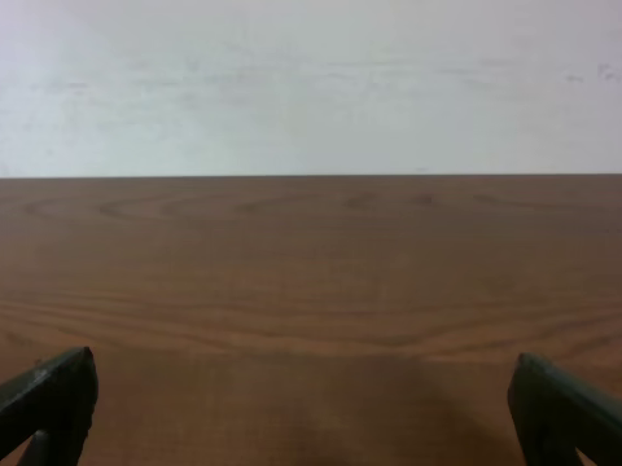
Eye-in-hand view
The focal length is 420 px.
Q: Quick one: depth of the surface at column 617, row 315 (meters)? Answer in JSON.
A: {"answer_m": 0.347}
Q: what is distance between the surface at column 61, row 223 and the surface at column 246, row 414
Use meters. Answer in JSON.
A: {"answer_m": 0.387}
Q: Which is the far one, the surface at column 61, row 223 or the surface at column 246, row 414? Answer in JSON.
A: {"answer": "surface at column 61, row 223"}
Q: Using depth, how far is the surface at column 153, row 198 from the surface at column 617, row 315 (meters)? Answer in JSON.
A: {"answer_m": 0.530}
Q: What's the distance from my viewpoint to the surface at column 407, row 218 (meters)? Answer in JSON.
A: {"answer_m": 0.496}
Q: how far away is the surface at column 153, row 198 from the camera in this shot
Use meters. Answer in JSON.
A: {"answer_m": 0.570}
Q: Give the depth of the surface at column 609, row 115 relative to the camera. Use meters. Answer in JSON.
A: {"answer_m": 0.521}
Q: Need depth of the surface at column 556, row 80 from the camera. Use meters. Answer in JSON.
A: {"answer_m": 0.508}
